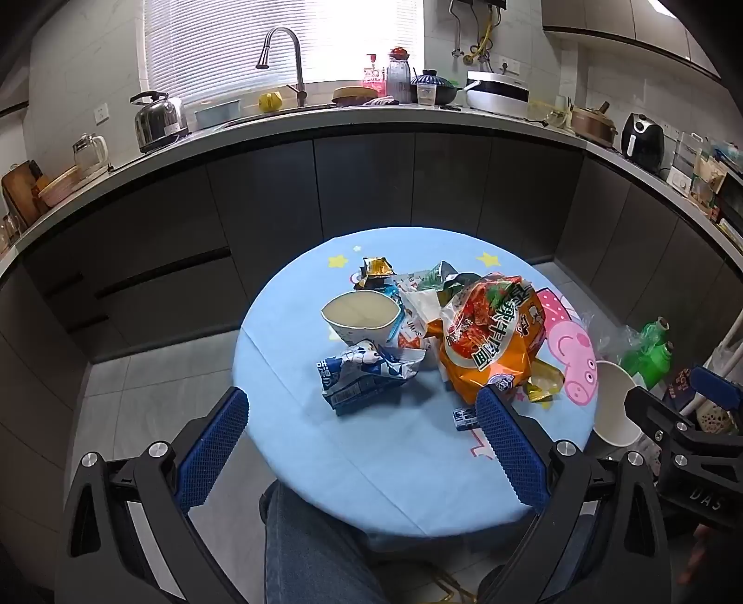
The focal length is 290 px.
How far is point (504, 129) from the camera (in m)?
0.846
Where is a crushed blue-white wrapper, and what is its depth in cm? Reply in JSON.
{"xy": [365, 370], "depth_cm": 29.1}
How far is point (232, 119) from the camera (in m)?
0.958
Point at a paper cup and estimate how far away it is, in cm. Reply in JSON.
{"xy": [360, 315], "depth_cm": 33.5}
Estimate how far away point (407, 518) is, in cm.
22.3
